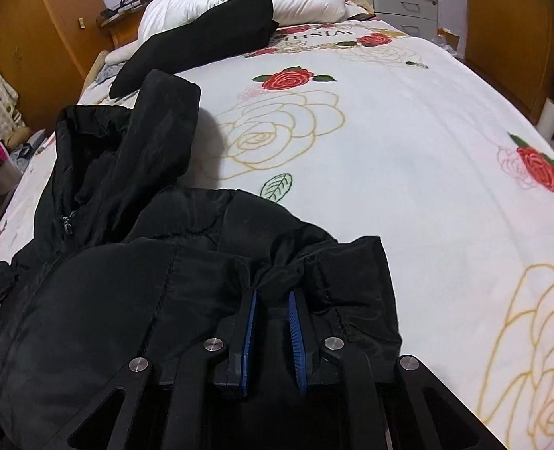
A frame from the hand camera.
Input: Is the camera closer to point (454, 391) than to point (472, 207)? Answer yes or no.
Output: yes
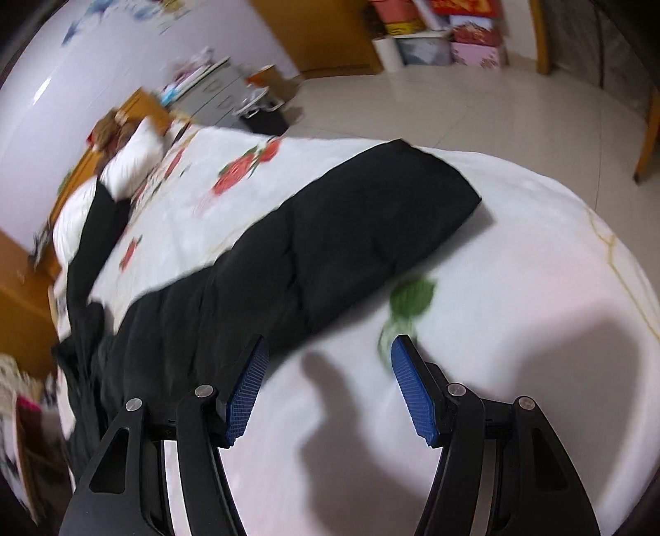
Input: Is the camera closer to point (419, 143) than to point (306, 413)? Answer yes or no.
Output: no
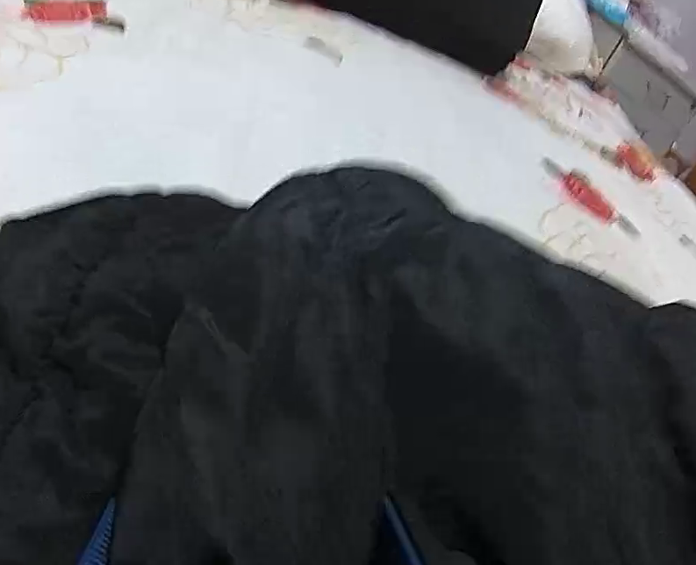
Input: Is the camera closer to point (217, 491) than to point (542, 17)? Answer yes or no.
Output: yes
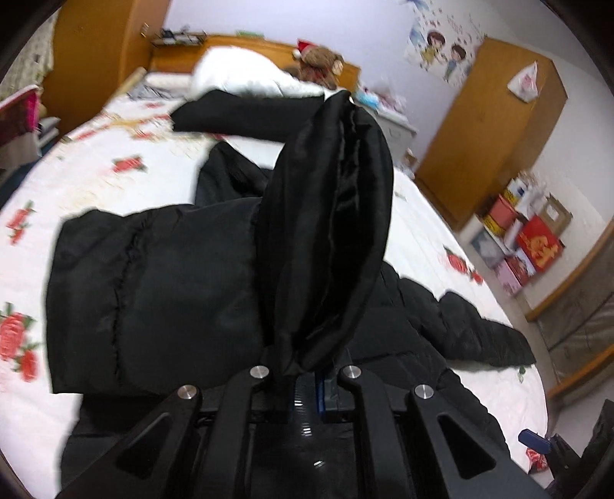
Input: Is the camera closer to point (162, 187) than to point (399, 81)? Answer yes or no.
Output: yes
